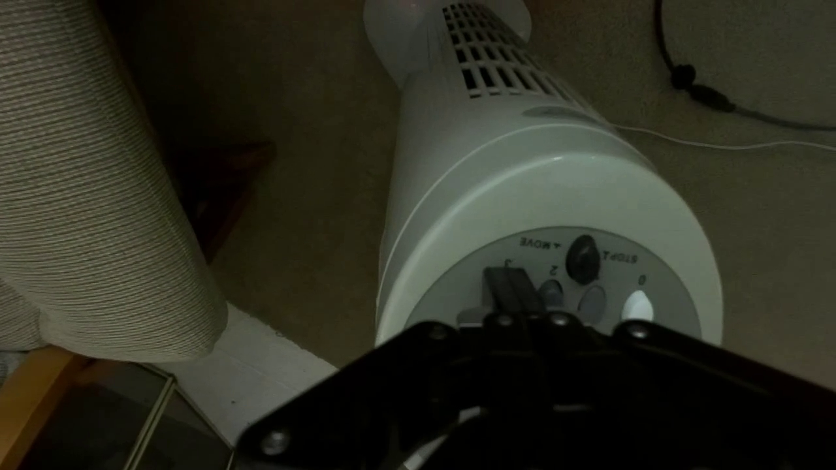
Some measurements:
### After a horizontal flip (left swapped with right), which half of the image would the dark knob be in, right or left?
Left

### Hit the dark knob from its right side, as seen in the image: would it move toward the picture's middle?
Yes

